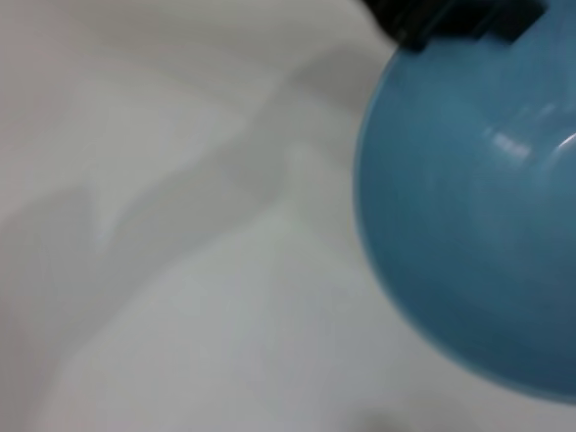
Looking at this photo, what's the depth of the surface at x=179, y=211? 365 mm
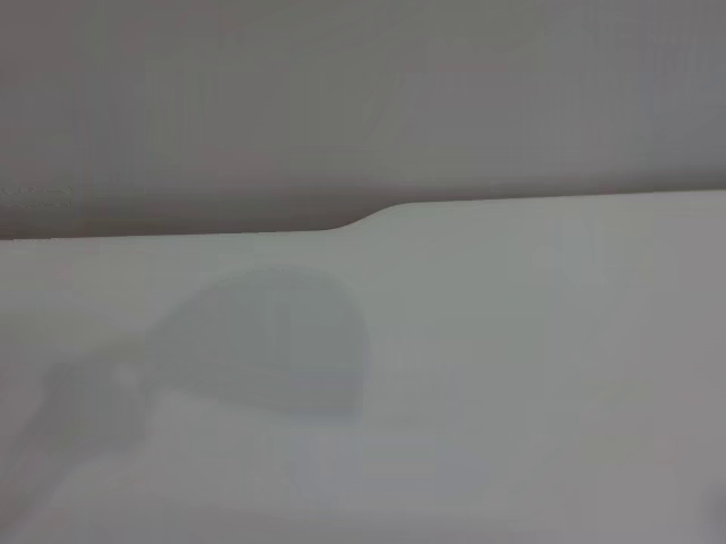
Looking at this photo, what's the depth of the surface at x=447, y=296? 431 mm
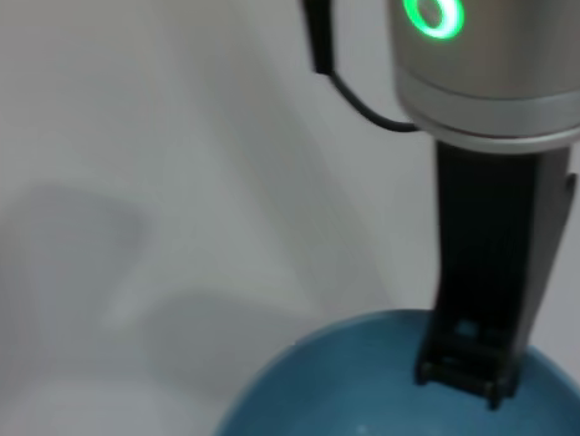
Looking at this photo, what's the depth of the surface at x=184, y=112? 524 mm
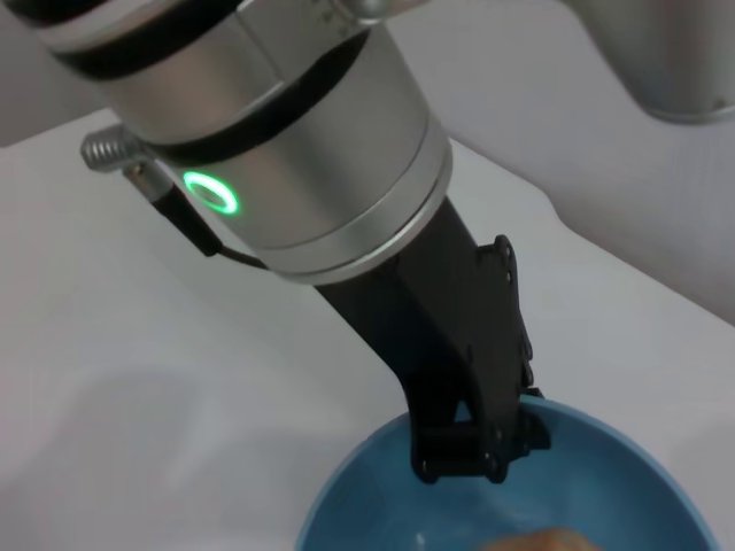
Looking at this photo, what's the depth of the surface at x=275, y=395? 456 mm
